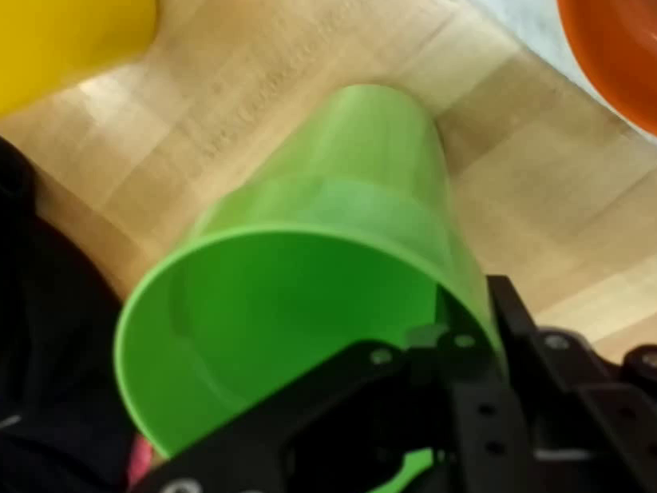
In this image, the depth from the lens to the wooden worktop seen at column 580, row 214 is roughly 24.8 centimeters.
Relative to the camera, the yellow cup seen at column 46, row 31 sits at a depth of 21.3 centimeters.
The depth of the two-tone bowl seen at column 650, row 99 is 17.2 centimeters.
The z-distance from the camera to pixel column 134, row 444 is 41.9 centimeters.
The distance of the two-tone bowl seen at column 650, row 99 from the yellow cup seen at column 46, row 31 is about 20.1 centimeters.
